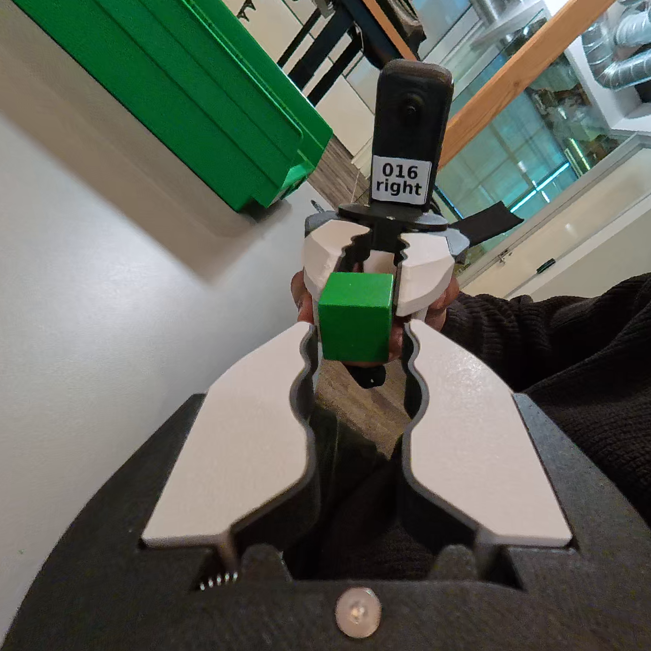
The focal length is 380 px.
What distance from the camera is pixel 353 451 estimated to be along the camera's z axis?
1.307 ft

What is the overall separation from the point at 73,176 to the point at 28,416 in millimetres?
173

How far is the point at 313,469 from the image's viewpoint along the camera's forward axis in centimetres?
7.2

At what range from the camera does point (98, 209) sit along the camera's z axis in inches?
10.27

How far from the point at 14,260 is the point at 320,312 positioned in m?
0.155

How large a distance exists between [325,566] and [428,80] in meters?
0.304

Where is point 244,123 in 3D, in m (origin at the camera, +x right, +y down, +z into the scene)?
(-0.066, -0.174, 0.356)

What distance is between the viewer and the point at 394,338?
0.784 feet

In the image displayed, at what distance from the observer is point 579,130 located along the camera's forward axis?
4377 mm

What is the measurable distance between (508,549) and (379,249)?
0.207 metres

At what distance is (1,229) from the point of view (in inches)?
7.97

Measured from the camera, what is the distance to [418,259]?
17.3 centimetres

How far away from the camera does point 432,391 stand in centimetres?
8.9

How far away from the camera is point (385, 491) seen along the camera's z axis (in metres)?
0.303

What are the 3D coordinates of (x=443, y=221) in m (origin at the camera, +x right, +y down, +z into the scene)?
(0.078, -0.066, 0.242)

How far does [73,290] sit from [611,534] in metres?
0.234

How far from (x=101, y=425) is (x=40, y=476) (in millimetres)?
29

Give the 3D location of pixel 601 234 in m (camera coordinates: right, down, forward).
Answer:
(2.088, -0.672, 2.671)
